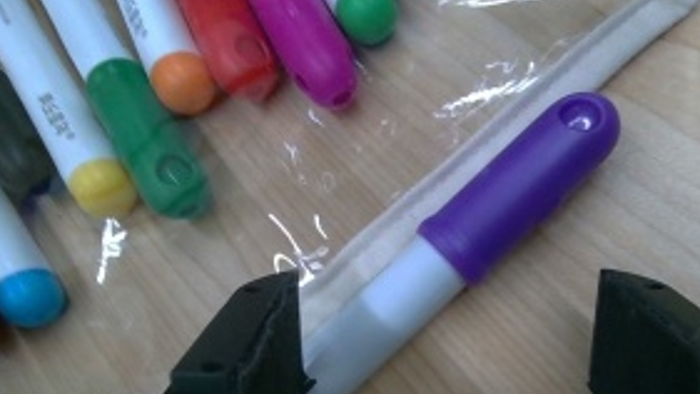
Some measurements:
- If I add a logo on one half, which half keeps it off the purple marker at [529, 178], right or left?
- Left.
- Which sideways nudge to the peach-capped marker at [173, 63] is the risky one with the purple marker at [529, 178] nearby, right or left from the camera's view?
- Right.
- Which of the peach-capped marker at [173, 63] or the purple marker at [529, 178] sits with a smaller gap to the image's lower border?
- The purple marker.
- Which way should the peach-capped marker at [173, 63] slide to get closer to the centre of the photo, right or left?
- Right.
